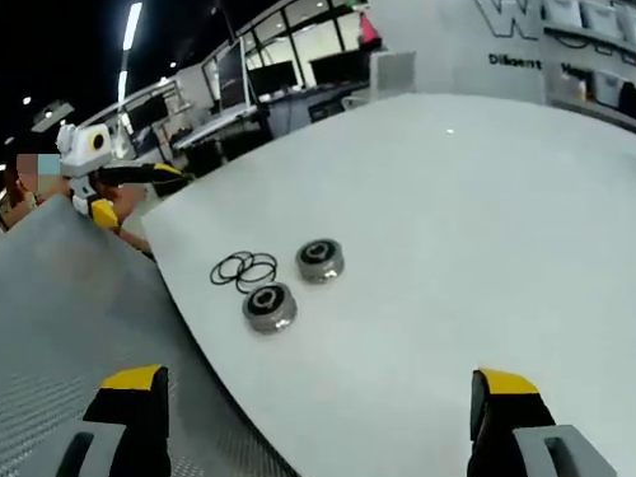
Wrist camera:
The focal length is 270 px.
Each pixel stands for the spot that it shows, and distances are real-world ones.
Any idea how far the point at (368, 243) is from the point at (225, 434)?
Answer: 207 mm
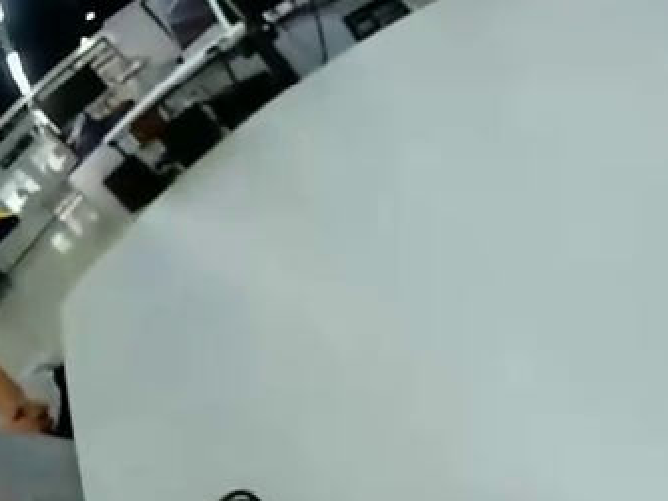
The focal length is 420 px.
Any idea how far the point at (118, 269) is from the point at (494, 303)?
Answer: 365 mm
